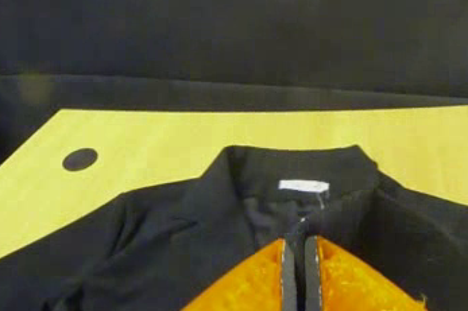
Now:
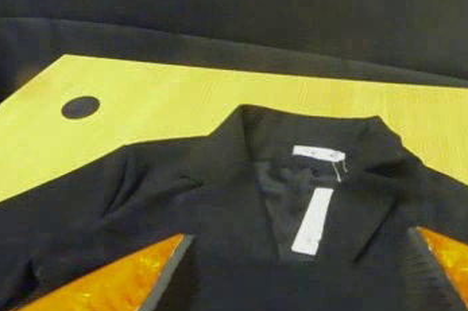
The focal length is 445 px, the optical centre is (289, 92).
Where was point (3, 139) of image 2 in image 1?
[9, 194]
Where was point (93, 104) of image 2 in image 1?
[91, 155]
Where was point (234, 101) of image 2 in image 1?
[221, 142]
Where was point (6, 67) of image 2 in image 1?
[7, 125]
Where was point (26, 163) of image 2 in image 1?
[32, 216]
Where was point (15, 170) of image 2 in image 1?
[25, 222]
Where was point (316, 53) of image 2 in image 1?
[301, 85]
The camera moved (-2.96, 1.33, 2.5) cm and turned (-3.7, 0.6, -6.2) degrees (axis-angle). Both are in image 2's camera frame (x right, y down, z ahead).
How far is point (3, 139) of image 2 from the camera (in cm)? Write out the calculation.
Match in image 1: (9, 194)
Lens distortion: too large to triangulate
Depth by eye ≈ 48.0 cm
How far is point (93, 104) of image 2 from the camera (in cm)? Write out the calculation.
Match in image 1: (91, 155)
Lens distortion: too large to triangulate
Depth by eye ≈ 56.7 cm
